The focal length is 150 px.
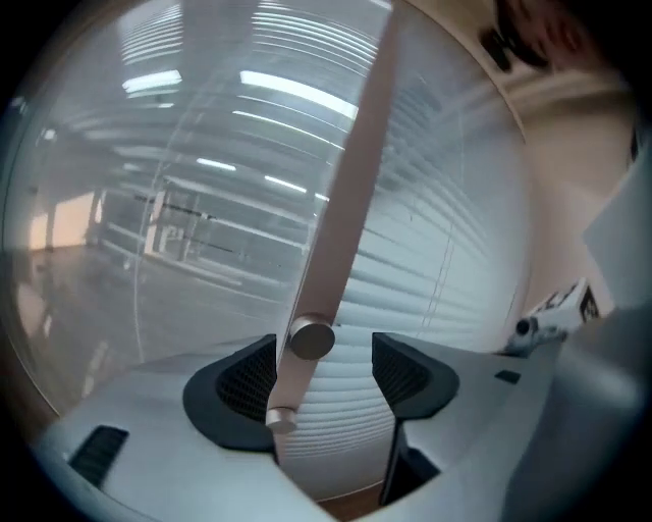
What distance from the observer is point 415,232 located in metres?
0.22

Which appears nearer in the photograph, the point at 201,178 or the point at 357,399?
the point at 201,178

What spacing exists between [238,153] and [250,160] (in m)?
0.02

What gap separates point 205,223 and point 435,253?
1.096ft

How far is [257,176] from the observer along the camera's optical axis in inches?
5.62

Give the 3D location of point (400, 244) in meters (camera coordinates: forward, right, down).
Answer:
(0.210, 0.109, -0.025)

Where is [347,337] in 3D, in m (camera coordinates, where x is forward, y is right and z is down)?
(0.199, 0.031, 0.106)

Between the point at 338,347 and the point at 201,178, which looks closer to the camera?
the point at 201,178

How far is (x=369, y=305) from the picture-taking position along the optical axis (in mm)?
204

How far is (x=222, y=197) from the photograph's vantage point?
13.7 centimetres

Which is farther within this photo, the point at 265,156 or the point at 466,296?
the point at 466,296

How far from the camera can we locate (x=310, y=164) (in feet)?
0.51

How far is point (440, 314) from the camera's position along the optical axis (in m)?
0.26

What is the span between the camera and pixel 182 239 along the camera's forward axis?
12.8 cm

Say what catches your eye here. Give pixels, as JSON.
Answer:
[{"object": "beige flat metal frame post", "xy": [352, 184]}, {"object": "small round beige knob", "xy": [311, 337]}]

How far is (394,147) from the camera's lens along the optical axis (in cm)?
19.0

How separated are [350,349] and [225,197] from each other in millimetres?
249

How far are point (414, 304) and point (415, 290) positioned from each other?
0.03m
